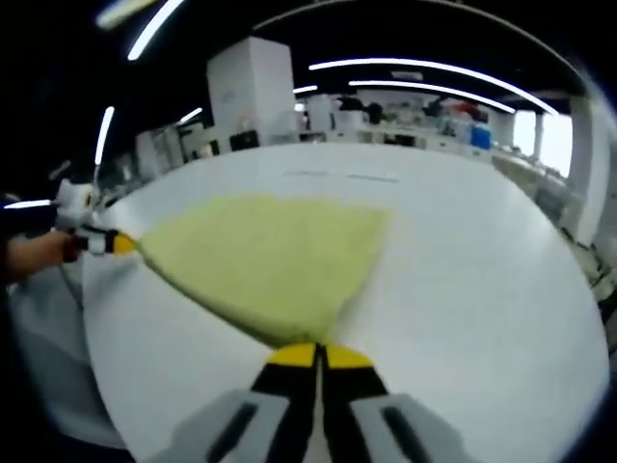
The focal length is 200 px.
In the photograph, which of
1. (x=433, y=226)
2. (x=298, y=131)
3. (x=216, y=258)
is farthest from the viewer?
(x=298, y=131)

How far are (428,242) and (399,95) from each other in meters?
6.667

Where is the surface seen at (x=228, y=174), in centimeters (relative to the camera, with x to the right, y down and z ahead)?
(-31.4, -27.9, 65.2)

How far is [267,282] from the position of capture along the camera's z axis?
17.7 cm

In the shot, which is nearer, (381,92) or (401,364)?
(401,364)

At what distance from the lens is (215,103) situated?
230.3 cm

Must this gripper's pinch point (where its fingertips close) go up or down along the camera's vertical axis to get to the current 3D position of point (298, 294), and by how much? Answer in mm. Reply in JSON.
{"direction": "up", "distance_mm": 20}

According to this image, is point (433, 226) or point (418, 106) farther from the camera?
point (418, 106)

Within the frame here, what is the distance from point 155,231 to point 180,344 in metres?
0.277

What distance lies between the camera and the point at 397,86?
4271 mm

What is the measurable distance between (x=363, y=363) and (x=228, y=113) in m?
3.385

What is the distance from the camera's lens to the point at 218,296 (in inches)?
6.67

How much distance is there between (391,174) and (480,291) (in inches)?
14.97

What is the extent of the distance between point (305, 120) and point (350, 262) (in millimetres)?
2809

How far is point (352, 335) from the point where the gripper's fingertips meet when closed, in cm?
2.1

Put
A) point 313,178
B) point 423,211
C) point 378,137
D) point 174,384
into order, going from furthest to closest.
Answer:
1. point 378,137
2. point 313,178
3. point 423,211
4. point 174,384

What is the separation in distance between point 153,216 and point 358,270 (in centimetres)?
55.6

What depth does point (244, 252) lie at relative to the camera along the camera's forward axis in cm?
22.6

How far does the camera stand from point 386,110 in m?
4.637

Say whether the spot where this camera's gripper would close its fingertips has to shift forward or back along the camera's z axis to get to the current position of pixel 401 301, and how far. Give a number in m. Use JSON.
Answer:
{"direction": "forward", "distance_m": 0.031}

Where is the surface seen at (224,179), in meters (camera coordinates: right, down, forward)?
(-0.296, -0.230, 0.583)

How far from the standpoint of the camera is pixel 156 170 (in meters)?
4.044

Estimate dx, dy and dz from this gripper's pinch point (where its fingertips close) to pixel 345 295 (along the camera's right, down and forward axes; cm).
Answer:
(1.3, -1.9, 3.3)

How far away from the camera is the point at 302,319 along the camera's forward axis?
0.456 feet

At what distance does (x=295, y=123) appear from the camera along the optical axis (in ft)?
7.513

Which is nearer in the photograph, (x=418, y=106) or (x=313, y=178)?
(x=313, y=178)

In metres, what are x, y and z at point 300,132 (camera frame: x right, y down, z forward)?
(-0.201, -1.560, 2.349)
